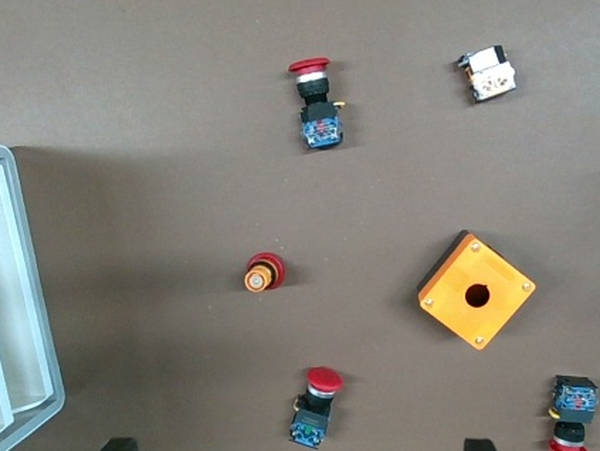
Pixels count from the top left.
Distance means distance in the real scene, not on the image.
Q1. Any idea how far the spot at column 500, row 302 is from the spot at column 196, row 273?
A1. Approx. 30.1 centimeters

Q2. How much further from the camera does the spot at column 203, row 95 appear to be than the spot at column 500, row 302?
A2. Approx. 8.0 centimeters

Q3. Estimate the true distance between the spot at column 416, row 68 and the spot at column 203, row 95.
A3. Approx. 20.3 centimeters

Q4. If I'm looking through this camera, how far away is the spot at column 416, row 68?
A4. Approx. 51.3 centimeters

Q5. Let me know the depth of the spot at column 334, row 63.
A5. Approx. 52.4 centimeters

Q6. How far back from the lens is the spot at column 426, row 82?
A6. Approx. 51.3 centimeters

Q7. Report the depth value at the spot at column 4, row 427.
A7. Approx. 52.2 centimeters

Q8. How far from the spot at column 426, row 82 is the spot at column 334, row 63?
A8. Approx. 8.8 centimeters

